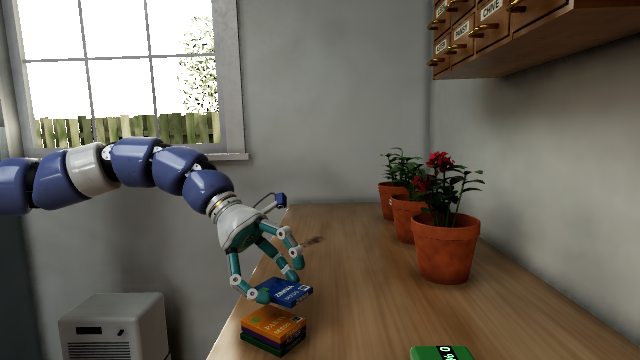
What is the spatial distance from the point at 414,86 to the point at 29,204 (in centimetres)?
134.1

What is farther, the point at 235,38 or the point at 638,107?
the point at 235,38

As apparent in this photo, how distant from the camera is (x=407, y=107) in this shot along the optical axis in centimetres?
147.0

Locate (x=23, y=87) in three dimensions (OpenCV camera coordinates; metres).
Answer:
(-1.378, -0.430, 1.562)

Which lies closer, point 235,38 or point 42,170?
point 42,170

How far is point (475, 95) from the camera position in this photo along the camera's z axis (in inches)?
39.82

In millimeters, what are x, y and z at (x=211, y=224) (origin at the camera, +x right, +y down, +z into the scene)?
(-506, 208, 1568)

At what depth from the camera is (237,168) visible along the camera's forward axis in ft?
5.012

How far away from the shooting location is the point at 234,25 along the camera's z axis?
1.426 metres

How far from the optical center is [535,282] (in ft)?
2.267

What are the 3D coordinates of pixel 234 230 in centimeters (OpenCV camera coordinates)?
(-13.4, 7.9, 52.9)

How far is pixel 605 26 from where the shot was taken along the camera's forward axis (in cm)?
44.3

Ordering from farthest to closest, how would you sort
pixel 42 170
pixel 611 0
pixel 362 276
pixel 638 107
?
pixel 362 276
pixel 42 170
pixel 638 107
pixel 611 0

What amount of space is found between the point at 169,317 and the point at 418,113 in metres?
1.520

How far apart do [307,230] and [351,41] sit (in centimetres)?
84.6

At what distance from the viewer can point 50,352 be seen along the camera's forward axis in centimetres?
168.2

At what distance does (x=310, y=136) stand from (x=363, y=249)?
0.717m

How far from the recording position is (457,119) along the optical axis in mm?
1157

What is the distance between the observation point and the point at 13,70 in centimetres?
155.2

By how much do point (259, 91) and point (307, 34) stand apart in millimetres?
318

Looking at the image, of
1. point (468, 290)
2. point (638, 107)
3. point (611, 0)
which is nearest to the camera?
point (611, 0)

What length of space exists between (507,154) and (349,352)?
633 mm

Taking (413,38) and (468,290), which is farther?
(413,38)
